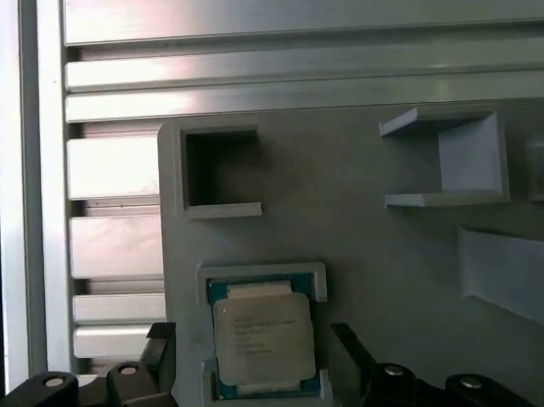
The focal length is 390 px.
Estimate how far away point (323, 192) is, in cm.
18.7
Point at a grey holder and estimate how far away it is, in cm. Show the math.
Location: (470, 133)
Endpoints: (440, 106), (447, 206)
Size in pixels = sqrt((447 - 440)**2 + (206 - 106)**2) = 100 px
Physical size ~ 3.8 cm
Depth = focal length * physical size / size in pixels = 390 * 3.8 / 100 = 14.8 cm
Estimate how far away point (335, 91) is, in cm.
19.4
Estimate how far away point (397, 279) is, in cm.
18.4
